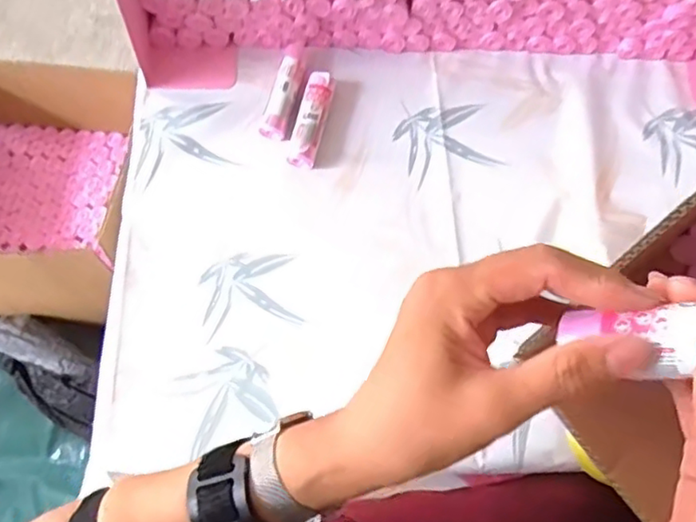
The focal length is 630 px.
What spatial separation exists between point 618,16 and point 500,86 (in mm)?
158

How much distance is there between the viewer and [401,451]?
256 millimetres

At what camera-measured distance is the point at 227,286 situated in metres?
0.642

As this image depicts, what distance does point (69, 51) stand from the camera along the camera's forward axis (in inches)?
55.47

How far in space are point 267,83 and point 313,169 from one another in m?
0.123

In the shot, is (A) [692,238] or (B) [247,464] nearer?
(B) [247,464]

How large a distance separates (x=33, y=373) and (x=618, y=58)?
971mm

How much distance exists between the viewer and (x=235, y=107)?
72.3cm

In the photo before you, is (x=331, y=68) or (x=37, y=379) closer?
(x=331, y=68)

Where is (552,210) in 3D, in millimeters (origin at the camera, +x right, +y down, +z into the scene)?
(228, -56, 701)

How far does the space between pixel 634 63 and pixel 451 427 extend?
2.334 ft

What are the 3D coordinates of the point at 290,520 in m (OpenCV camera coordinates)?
(-0.027, 0.121, 0.293)

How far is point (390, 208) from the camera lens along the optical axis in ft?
2.264

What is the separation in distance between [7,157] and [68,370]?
34.9cm

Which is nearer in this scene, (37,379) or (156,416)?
(156,416)

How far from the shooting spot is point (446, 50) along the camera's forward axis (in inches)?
30.58

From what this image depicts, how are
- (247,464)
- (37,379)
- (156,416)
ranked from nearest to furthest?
1. (247,464)
2. (156,416)
3. (37,379)

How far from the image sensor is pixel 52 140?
1.001 metres

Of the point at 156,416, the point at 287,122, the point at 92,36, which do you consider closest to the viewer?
the point at 156,416

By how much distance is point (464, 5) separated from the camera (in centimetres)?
72.4

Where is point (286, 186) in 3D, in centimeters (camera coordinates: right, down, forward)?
(-6.8, -8.3, 69.4)

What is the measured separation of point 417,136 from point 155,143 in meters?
0.297

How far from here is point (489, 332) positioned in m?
0.314
